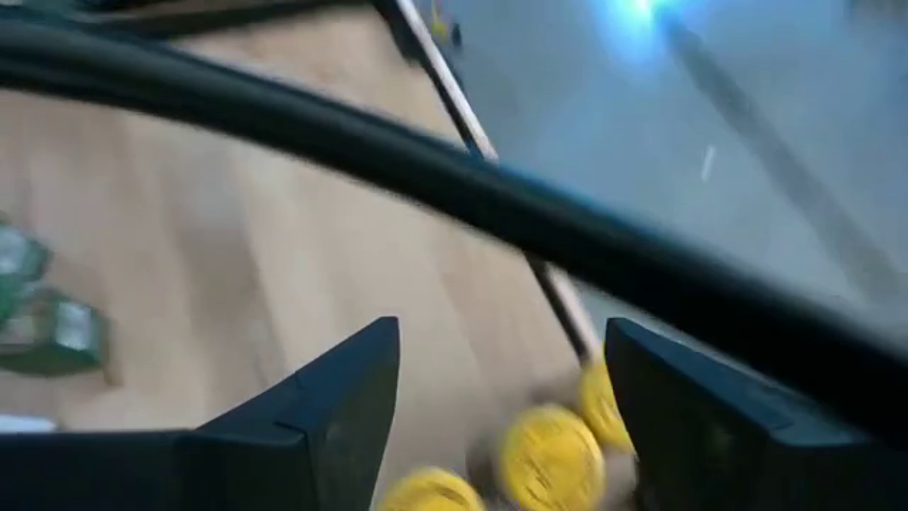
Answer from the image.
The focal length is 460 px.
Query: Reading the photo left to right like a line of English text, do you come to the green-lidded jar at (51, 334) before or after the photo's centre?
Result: Before
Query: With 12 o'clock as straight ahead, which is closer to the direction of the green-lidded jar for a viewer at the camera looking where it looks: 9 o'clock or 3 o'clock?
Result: 9 o'clock
